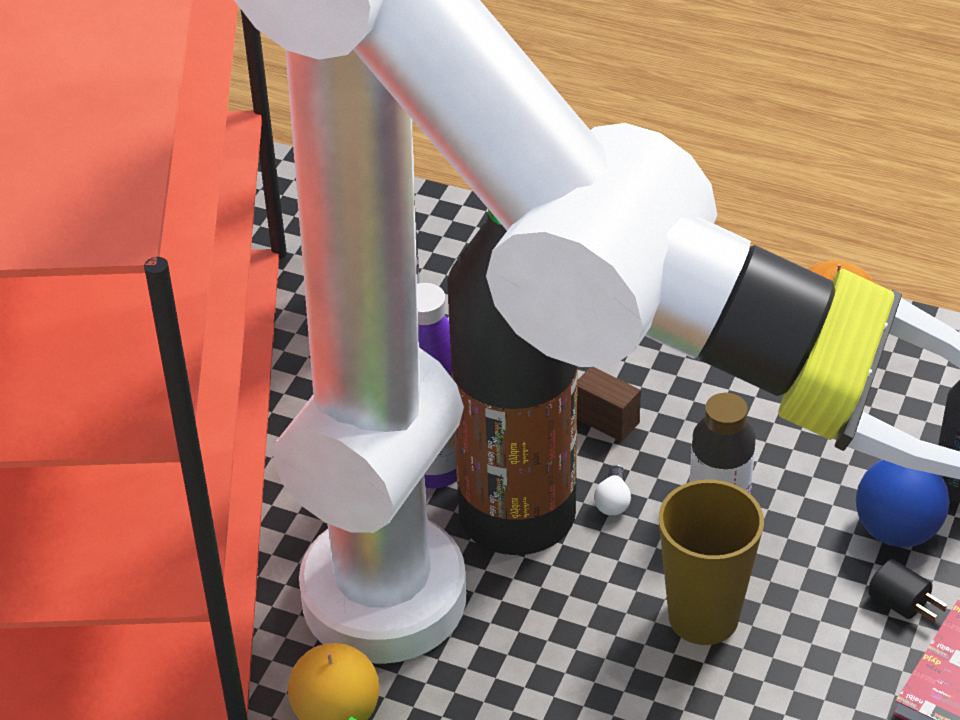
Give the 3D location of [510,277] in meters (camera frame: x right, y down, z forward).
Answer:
(0.016, -0.043, 1.111)

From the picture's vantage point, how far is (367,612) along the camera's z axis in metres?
1.480

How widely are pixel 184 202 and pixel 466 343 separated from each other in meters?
0.209

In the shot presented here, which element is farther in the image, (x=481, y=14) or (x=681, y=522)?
(x=681, y=522)

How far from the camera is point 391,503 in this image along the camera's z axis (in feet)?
4.466

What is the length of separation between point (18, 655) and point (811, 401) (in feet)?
2.185

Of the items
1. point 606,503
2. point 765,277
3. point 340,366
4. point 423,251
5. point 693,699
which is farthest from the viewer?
point 423,251

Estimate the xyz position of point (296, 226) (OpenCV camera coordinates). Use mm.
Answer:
(-158, -115, 1826)

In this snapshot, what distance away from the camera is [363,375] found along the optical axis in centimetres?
131.9

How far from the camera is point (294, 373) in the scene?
169.9cm

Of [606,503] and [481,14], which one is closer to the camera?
[481,14]

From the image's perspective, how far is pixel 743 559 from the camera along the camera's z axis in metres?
1.425

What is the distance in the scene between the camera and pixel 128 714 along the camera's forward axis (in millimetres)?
1460

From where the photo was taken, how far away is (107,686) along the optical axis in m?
1.477

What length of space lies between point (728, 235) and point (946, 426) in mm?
491

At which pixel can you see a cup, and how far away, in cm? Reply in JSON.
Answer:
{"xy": [708, 579], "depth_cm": 143.3}

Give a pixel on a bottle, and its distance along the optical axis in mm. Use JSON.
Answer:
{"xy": [508, 418], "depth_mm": 1457}

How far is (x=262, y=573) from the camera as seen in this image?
5.095 ft

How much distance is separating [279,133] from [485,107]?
2100mm
